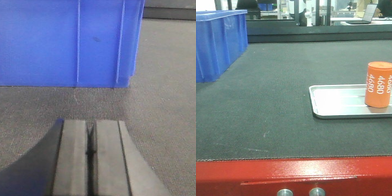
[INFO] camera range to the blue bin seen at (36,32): 41.0cm.
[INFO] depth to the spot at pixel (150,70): 56.5cm.
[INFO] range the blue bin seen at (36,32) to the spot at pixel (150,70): 25.8cm.
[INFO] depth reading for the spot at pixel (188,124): 39.6cm.
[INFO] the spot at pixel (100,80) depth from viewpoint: 46.7cm.
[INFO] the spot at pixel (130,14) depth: 41.7cm.
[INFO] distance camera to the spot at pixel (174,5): 101.3cm.
